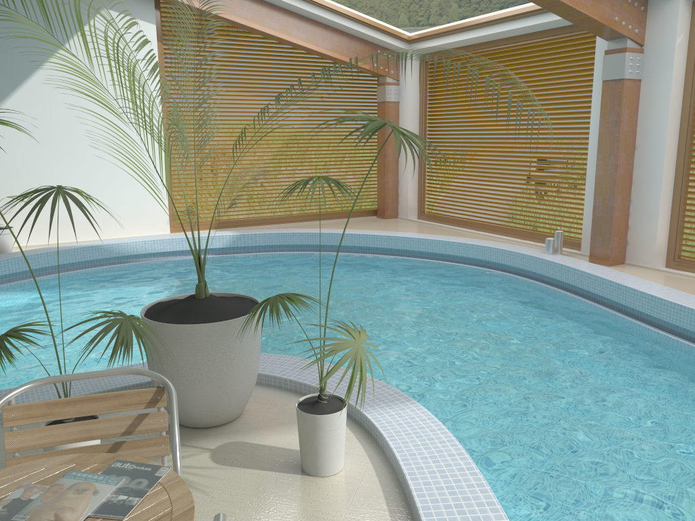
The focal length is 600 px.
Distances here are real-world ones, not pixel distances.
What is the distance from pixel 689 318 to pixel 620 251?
2.14 meters

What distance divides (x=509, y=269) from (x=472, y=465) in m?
5.67

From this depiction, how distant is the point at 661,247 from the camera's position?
7120 millimetres

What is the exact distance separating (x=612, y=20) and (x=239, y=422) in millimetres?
5932

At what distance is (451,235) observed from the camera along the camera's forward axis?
9630 mm

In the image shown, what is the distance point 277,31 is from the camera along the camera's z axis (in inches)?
389

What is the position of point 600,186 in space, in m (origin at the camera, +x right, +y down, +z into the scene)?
(3.06, -0.89, 7.29)

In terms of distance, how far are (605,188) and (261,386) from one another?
5223 mm

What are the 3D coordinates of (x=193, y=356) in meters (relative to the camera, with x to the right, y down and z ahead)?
(-0.80, 0.50, 3.11)

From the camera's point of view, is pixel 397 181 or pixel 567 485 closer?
pixel 567 485

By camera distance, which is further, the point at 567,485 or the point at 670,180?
the point at 670,180

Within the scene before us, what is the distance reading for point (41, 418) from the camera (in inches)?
83.6

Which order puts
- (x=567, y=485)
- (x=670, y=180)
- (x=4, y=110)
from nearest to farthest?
1. (x=567, y=485)
2. (x=670, y=180)
3. (x=4, y=110)

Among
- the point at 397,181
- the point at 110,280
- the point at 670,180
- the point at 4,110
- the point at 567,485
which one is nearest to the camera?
the point at 567,485

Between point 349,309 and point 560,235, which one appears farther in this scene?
point 560,235

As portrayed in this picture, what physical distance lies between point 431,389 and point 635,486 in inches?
61.5

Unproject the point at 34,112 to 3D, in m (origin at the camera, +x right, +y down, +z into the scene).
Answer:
(-4.50, -2.12, 8.65)

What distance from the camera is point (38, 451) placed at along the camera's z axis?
311 centimetres

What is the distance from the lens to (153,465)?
1.61 m

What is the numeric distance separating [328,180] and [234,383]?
1225 mm

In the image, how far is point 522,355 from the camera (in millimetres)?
5107

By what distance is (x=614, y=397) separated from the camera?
14.0 feet

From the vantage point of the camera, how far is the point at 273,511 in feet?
8.52
